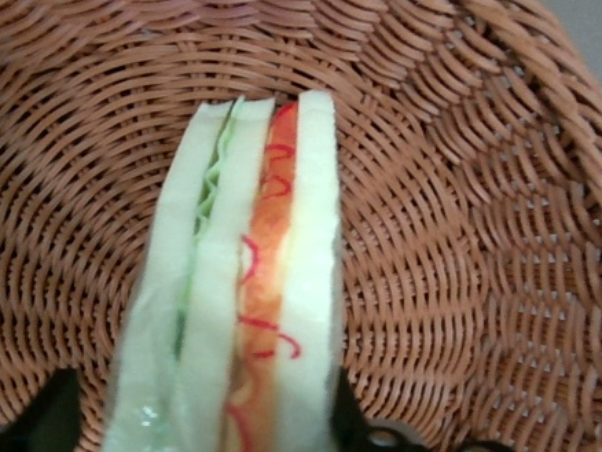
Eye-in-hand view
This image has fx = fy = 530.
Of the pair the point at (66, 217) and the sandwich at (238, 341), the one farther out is the point at (66, 217).
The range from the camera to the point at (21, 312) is 0.200 m.
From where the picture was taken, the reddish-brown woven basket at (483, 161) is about 0.189 m away.
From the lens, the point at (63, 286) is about 0.200 m away.
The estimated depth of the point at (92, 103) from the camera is 0.184 m.
